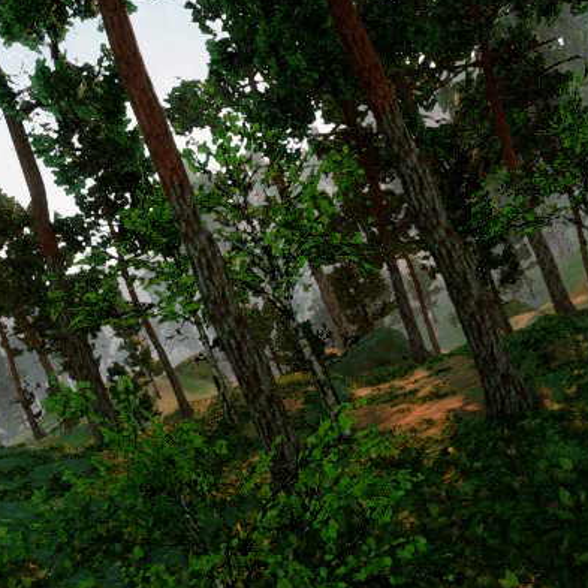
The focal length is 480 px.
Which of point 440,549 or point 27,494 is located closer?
point 440,549

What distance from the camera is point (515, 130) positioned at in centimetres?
3472

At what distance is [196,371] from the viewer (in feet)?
231

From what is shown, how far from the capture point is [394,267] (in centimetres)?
2825

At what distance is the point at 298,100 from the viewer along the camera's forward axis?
22894mm

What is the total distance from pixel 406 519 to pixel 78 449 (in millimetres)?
17361

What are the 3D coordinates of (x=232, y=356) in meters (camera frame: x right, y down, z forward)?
(-1.52, 1.59, 11.83)

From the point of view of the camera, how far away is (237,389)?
35080 millimetres

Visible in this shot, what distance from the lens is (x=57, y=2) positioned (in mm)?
14389

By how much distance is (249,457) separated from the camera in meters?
16.5

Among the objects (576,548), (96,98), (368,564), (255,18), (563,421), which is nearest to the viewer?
(368,564)

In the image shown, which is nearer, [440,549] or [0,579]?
[440,549]

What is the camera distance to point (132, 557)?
11.0 metres

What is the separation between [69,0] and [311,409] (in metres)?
24.7

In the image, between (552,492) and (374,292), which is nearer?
(552,492)

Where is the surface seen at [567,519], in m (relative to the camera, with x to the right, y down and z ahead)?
(4.93, 4.08, 8.41)

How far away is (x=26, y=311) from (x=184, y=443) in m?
40.6

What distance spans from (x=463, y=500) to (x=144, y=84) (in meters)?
12.5

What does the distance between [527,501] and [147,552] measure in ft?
29.7

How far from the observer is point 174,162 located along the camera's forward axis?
39.7 feet

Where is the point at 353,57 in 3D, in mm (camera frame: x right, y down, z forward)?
(1674, -6541, 13662)

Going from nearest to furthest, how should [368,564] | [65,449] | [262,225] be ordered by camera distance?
[368,564]
[65,449]
[262,225]

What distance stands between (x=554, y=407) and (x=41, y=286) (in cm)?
3995
